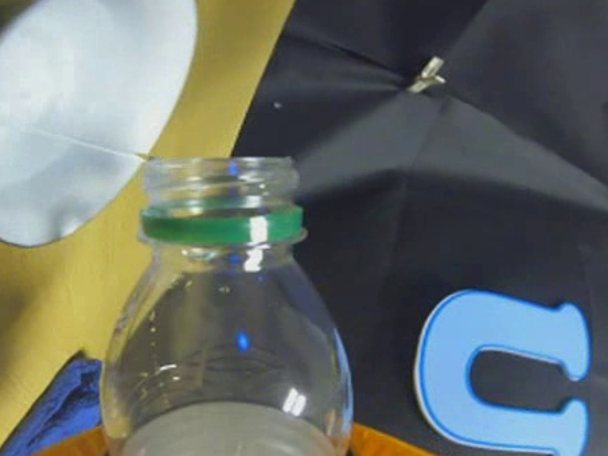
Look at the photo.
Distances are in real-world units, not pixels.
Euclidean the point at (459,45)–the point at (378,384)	63 cm
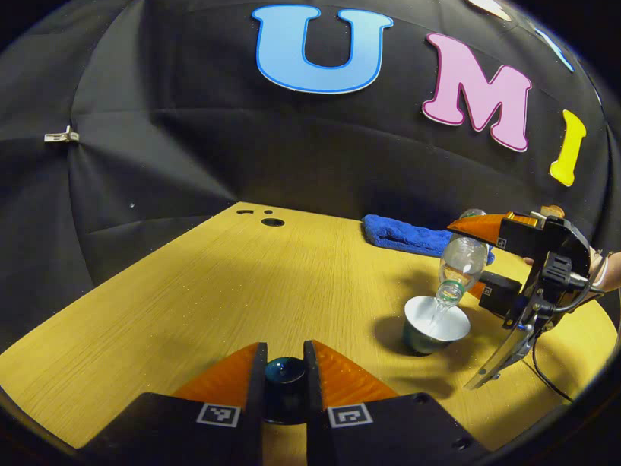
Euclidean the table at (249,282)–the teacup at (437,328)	24 cm
